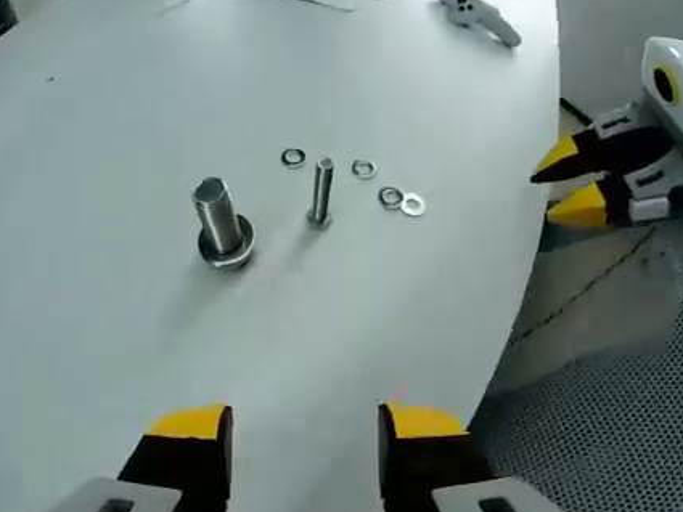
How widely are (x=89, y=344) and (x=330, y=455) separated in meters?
0.171

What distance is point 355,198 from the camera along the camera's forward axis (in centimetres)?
25.0

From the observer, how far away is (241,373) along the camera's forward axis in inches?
7.32

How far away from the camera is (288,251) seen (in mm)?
224

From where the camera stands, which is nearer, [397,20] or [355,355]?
[355,355]

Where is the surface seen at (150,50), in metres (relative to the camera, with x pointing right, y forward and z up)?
(-0.231, 0.319, 0.263)

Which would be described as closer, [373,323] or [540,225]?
[373,323]

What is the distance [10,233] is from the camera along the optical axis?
193 mm

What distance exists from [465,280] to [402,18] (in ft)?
1.356

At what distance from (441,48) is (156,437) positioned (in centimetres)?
48.8

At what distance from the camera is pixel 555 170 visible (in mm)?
221

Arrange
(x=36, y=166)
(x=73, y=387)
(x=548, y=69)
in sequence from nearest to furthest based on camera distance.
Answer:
(x=73, y=387) < (x=36, y=166) < (x=548, y=69)

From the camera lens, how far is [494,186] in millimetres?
277

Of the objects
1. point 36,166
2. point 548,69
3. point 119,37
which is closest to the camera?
point 36,166

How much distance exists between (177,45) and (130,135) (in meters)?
0.168

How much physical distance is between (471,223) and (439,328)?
0.091 m

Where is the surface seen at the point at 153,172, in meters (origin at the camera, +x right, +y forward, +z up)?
(-0.150, 0.238, 0.069)

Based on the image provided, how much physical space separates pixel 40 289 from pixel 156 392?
0.129 meters

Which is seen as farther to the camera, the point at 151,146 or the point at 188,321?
the point at 151,146

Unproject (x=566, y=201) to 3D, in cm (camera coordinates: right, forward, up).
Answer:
(16.1, 20.1, 3.8)

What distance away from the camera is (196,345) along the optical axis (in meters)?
0.188

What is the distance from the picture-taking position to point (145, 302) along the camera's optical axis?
0.194 m

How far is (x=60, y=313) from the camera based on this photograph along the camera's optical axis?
0.583 ft
